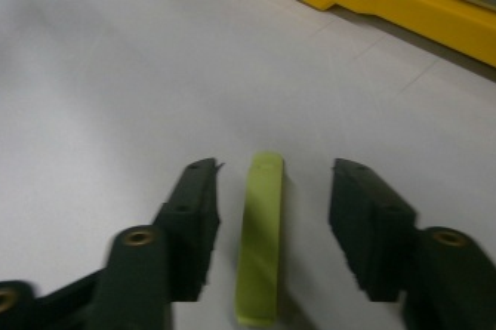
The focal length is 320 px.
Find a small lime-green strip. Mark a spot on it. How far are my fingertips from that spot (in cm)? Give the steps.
Where the fingertips would meet: at (275, 196), depth ≈ 11.2 cm
Small lime-green strip: at (258, 267), depth ≈ 10.7 cm
Ahead = object depth − fingertip depth = 10.7 − 11.2 = -0.5 cm
Right of the fingertips ≈ -0.6 cm
Down from the fingertips ≈ 2.3 cm
Total distance = √(ahead² + right² + down²) = √((-0.5)² + (-0.6)² + 2.3²) = 2.4 cm
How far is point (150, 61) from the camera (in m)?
0.181
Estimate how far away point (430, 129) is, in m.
0.139
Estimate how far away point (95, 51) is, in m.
0.191
